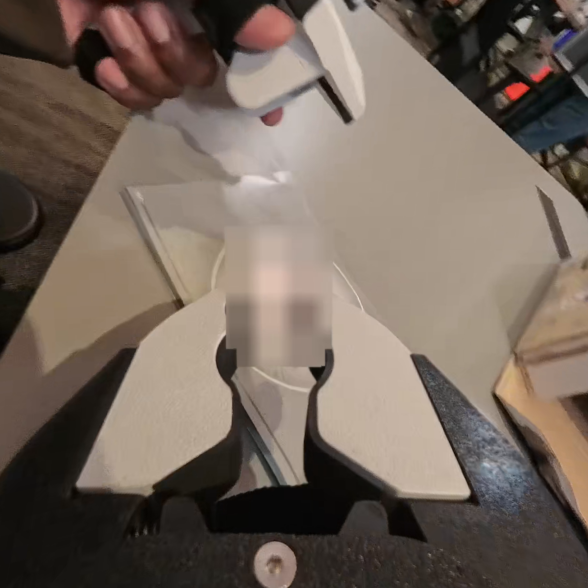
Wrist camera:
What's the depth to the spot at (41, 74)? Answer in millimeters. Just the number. 1167
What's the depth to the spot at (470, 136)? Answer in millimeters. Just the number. 555
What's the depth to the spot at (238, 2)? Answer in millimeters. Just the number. 161
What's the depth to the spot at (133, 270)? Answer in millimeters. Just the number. 178
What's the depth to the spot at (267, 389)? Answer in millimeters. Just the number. 191
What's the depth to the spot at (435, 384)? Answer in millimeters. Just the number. 87
